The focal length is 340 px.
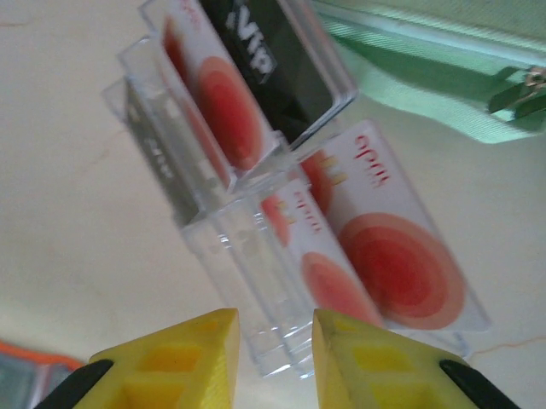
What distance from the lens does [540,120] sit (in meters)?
0.163

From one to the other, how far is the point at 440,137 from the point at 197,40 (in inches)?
6.51

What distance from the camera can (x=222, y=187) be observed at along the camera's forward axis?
0.225m

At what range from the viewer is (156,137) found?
0.618ft

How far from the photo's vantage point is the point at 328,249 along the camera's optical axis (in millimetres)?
139

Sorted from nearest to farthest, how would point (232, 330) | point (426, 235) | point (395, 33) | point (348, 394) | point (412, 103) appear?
1. point (348, 394)
2. point (232, 330)
3. point (426, 235)
4. point (395, 33)
5. point (412, 103)

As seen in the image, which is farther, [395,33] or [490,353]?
[490,353]

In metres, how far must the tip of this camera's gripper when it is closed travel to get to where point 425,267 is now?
0.063

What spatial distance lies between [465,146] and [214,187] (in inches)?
6.66

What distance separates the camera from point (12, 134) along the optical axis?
0.234 metres

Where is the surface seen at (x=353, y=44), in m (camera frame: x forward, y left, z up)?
(0.160, -0.040, 0.077)

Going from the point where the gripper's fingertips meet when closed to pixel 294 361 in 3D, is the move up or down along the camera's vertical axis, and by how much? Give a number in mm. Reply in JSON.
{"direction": "down", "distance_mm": 73}

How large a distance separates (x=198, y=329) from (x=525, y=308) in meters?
0.237

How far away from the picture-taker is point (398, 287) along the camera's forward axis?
0.443ft

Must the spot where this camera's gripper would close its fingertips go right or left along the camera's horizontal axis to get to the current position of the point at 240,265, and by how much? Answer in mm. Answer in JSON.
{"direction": "left", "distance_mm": 22}

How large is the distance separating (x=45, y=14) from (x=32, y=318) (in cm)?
21.4

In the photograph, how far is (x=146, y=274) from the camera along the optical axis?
231 mm

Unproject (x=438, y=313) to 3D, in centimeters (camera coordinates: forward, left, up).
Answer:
(12.6, -6.3, -4.1)

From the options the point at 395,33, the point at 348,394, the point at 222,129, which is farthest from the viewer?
the point at 222,129

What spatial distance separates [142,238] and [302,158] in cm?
14.0

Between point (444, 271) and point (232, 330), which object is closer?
point (232, 330)

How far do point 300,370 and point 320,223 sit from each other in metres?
0.140

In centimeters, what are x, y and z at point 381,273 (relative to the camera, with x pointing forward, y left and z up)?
(13.9, -4.6, -2.9)

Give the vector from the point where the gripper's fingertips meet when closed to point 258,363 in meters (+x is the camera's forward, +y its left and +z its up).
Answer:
(0.135, 0.010, -0.075)

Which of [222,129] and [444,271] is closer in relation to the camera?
[444,271]

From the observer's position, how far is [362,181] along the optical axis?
0.420 feet

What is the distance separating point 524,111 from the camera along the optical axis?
164 millimetres
